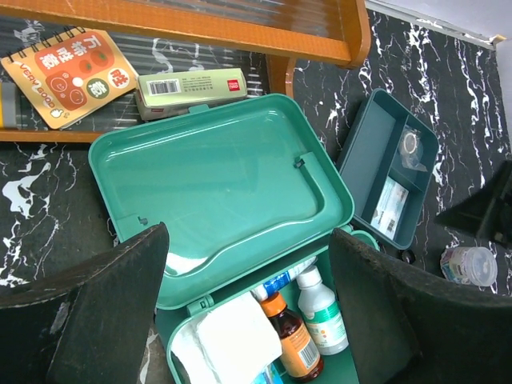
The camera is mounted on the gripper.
<question>Using only one horizontal arrow key, which one, left or right, walks a crosshair from the notebook onto the brown bottle at (301, 359)?
A: right
B: left</question>
<answer>A</answer>
<question>To bring the brown bottle at (301, 359) within the gripper's grasp, should the gripper travel toward the camera image's left side?
A: no
B: yes</question>
<answer>A</answer>
<question>Suppose the camera were aimed squarely at the notebook. Which way, left or right, should it pan to center the white bottle at (317, 300)?
A: right
B: left</question>
<answer>A</answer>
<question>If this picture were projected onto a screen, which side would the box at (166, 95) be on for the audience in front: left or right?
A: right
B: left</question>
<answer>B</answer>
<question>If you swept your gaze across the photo from one side edge to the other, which edge, left or right, should you start from to reach the box at (166, 95) as late as possible?
A: right
B: left</question>
<answer>A</answer>
